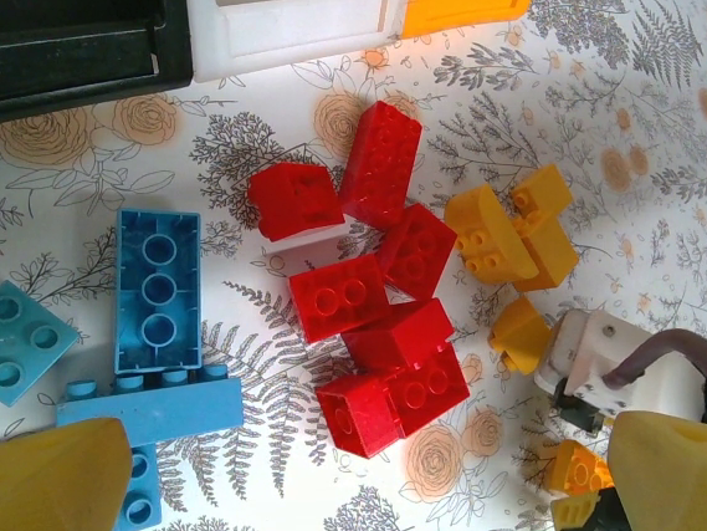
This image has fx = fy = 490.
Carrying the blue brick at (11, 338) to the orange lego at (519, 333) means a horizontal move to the right in the frame.
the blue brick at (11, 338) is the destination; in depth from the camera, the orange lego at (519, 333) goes closer
